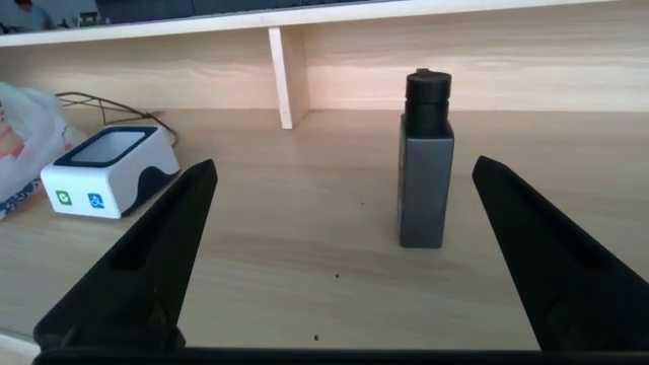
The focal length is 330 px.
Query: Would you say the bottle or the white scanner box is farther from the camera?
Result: The white scanner box.
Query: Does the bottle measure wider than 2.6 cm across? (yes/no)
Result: Yes.
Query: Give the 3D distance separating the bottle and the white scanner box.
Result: 31.7 cm.
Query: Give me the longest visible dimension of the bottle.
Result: 14.2 cm.
